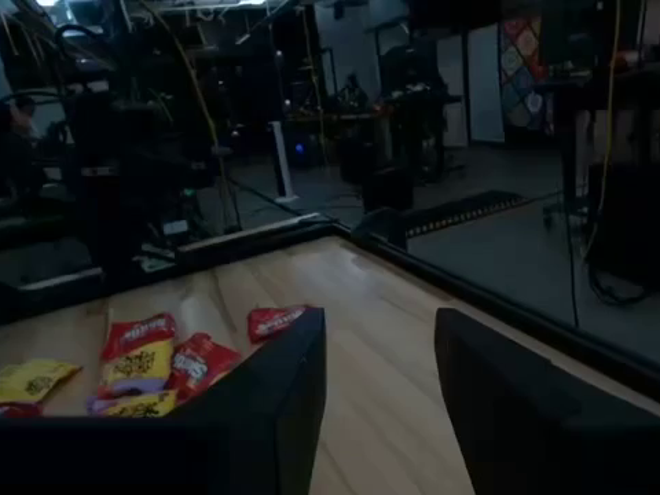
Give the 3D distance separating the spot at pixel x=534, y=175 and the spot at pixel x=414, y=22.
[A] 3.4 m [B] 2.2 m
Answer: B
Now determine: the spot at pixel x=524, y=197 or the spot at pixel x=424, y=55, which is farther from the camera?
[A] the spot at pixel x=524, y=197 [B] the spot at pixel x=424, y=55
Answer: B
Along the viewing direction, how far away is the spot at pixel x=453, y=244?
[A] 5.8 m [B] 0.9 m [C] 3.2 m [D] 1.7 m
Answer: C
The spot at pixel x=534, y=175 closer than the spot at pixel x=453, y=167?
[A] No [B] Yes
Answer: B
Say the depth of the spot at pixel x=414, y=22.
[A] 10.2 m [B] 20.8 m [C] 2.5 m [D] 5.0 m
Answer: D
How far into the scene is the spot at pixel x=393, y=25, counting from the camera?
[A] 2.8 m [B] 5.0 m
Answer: B
